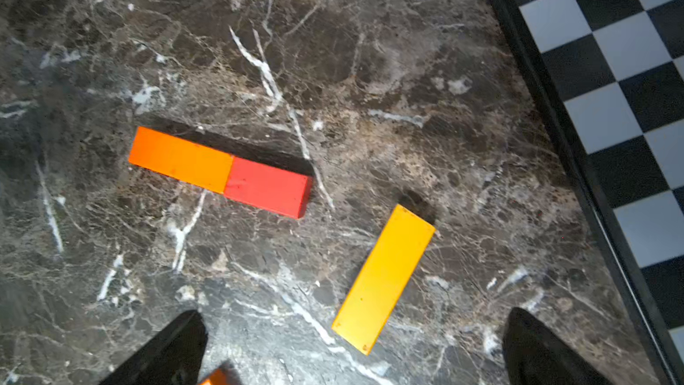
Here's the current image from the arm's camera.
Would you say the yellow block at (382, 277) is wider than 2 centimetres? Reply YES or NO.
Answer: YES.
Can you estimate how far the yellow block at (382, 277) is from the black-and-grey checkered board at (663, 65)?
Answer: 20.7 centimetres.
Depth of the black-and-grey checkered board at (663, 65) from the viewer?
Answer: 17.5 centimetres.
